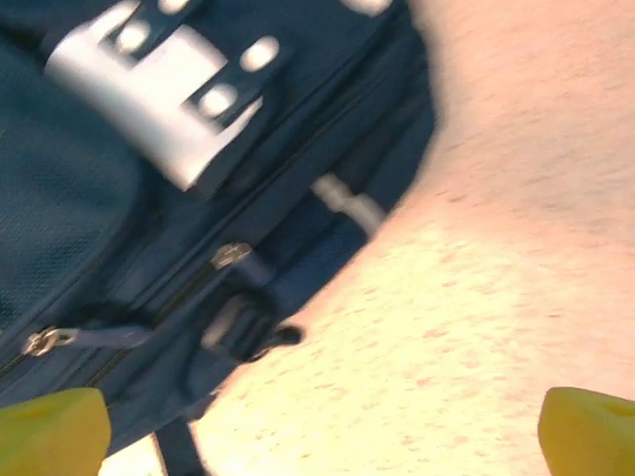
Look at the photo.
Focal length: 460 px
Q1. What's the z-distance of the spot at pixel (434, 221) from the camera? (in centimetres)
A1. 32.3

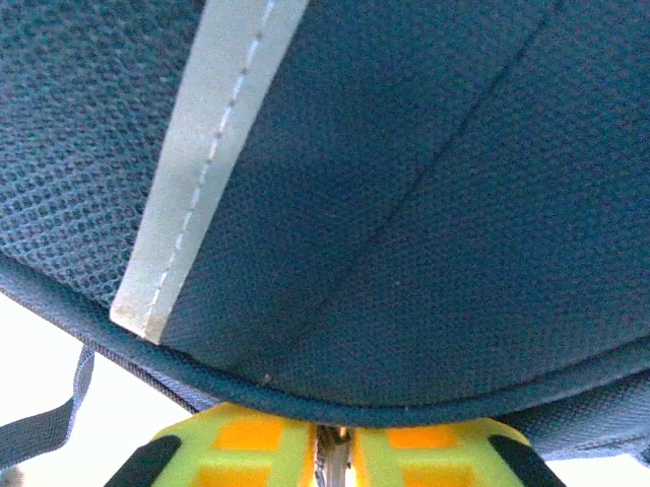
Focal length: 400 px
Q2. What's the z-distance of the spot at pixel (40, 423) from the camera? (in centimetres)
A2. 16.9

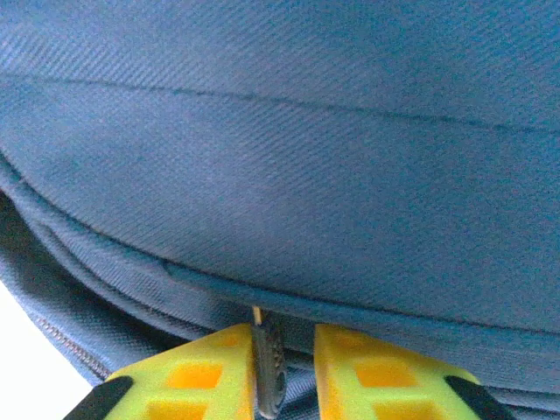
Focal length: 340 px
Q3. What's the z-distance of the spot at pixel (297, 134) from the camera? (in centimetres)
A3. 6.0

